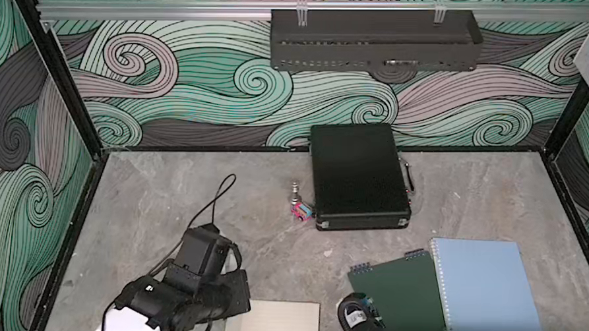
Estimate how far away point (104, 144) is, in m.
1.274
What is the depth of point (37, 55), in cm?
102.0
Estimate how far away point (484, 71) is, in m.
1.102
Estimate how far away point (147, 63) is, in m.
1.096
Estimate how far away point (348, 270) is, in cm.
101.0
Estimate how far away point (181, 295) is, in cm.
57.8
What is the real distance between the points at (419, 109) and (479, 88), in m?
0.147
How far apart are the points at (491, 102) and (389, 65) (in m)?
0.384
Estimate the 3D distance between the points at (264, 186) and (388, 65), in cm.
42.2
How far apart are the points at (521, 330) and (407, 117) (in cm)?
56.1
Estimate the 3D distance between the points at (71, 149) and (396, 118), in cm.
81.1
